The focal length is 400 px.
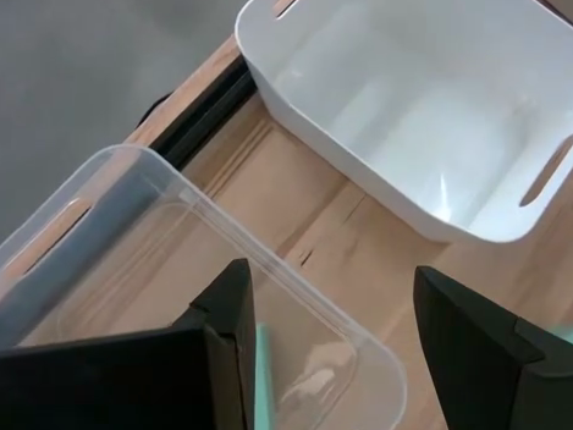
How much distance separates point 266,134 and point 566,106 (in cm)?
20.8

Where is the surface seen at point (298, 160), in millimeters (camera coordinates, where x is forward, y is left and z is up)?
(288, -10, 39)

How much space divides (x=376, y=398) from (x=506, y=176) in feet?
0.601

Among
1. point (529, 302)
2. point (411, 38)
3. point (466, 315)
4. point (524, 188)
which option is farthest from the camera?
point (411, 38)

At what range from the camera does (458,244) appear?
27.2cm

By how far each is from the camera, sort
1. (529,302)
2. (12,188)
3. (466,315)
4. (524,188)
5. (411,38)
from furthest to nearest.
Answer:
(12,188) > (411,38) > (529,302) > (524,188) > (466,315)

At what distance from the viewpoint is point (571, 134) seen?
0.224m

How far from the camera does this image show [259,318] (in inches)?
10.57

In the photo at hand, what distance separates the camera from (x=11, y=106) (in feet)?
4.113

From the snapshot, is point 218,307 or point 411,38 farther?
point 411,38

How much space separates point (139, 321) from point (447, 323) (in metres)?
0.238

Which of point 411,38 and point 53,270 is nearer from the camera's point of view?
point 53,270

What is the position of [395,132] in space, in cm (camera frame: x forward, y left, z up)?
(28.7, -8.1, 6.1)

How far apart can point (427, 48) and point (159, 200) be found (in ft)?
0.759

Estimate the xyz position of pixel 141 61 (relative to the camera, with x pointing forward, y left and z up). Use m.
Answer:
(1.268, 0.441, 0.470)

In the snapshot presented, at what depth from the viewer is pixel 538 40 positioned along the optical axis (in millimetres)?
233

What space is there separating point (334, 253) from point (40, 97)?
129.5 cm

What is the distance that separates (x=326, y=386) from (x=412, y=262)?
0.335ft

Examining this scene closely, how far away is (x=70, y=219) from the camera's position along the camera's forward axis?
0.237m

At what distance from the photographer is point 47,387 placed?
1.58 inches

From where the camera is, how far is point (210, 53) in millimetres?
1264

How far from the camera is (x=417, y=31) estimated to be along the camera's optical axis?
296mm

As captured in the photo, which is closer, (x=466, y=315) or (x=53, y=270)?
(x=466, y=315)
